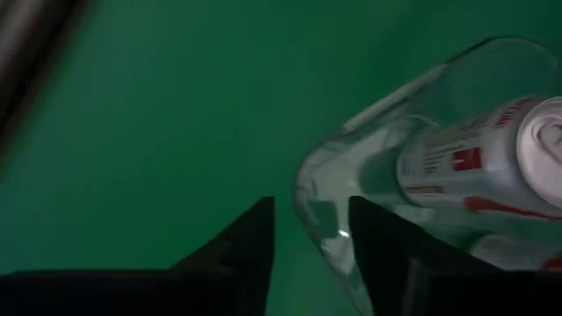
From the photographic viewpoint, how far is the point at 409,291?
0.063 m

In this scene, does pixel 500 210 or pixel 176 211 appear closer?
pixel 500 210

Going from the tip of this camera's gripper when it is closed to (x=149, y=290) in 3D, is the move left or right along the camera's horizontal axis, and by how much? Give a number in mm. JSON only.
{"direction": "left", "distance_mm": 27}

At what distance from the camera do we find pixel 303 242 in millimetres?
250

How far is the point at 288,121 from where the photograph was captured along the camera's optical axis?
0.263m

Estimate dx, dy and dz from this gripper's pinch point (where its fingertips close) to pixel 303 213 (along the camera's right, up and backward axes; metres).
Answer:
(0.008, -0.027, -0.142)

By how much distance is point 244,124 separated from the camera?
0.262 m

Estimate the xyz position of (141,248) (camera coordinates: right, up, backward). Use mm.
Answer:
(-123, -76, -246)

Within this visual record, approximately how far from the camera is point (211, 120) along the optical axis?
262 mm

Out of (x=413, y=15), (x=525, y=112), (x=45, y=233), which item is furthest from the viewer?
(x=413, y=15)

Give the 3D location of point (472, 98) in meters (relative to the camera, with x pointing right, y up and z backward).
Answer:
(0.178, 0.059, -0.264)

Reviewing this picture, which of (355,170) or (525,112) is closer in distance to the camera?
(525,112)

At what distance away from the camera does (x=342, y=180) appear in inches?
9.92

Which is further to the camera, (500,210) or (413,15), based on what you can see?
(413,15)

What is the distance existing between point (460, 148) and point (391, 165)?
3.68 inches

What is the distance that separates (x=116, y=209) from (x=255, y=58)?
187 millimetres

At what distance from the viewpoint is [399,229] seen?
2.99 inches

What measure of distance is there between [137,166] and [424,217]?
10.09 inches

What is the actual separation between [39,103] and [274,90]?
0.217 meters

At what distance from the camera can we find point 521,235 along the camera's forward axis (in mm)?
250

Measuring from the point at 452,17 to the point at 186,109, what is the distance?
0.276 metres

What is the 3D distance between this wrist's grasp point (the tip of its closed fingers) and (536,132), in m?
0.108

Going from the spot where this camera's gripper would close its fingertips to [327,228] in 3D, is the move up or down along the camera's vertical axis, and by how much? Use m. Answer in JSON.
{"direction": "down", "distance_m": 0.040}

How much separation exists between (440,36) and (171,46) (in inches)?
10.31

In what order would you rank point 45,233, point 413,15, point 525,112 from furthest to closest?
point 413,15 → point 45,233 → point 525,112

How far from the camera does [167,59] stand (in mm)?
268

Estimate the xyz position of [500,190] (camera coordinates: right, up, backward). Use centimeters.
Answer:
(10.5, -1.5, -13.6)
